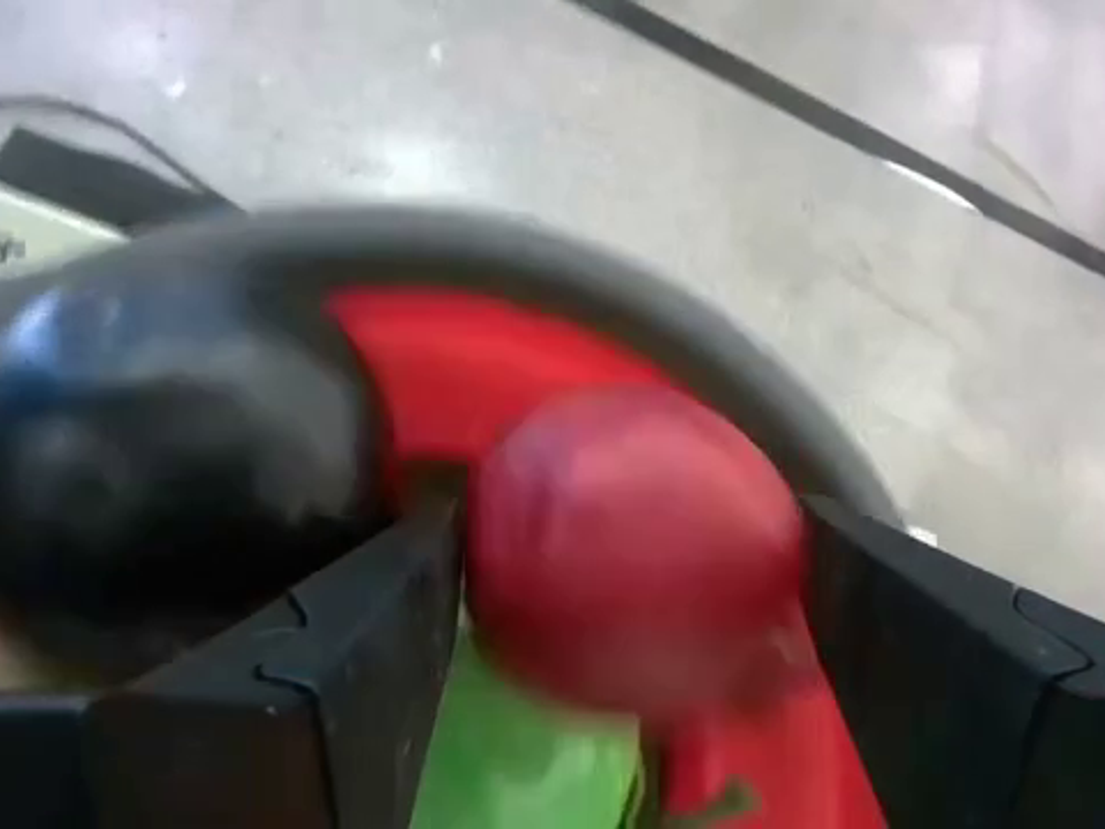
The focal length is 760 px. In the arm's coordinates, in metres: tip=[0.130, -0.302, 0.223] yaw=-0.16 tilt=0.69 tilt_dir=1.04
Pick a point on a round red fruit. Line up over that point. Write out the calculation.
Round red fruit: pixel (636, 553)
Where the gripper would land: (647, 538)
Gap right in the image: about -0.006 m
Gap up in the image: about -0.004 m
Image right, in the arm's axes = (cos(yaw), sin(yaw)) = (cos(-0.16), sin(-0.16)) = (0.987, -0.159)
Image up, in the arm's axes = (-sin(yaw), cos(yaw)) = (0.159, 0.987)
Move = gap right * image right + gap up * image up = -0.006 * (0.987, -0.159) + (-0.004) * (0.159, 0.987) = (-0.007, -0.003) m
Goal = tip + move = (0.130, -0.302) + (-0.007, -0.003) = (0.123, -0.305) m
Length of the move = sqrt((-0.007)^2 + (-0.003)^2) = 0.008 m
Lined up already (within 0.02 m)? 0.008 < 0.02, so yes
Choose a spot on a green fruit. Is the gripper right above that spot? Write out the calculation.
Green fruit: pixel (532, 738)
Where the gripper would land: (647, 538)
Gap right in the image: about -0.011 m
Gap up in the image: about -0.029 m
Image right, in the arm's axes = (cos(yaw), sin(yaw)) = (cos(-0.16), sin(-0.16)) = (0.987, -0.159)
Image up, in the arm's axes = (-sin(yaw), cos(yaw)) = (0.159, 0.987)
Move = gap right * image right + gap up * image up = -0.011 * (0.987, -0.159) + (-0.029) * (0.159, 0.987) = (-0.015, -0.027) m
Goal = tip + move = (0.130, -0.302) + (-0.015, -0.027) = (0.115, -0.329) m
Length of the move = sqrt((-0.015)^2 + (-0.027)^2) = 0.031 m
Lined up (within 0.02 m)? 0.031 >= 0.02, so no
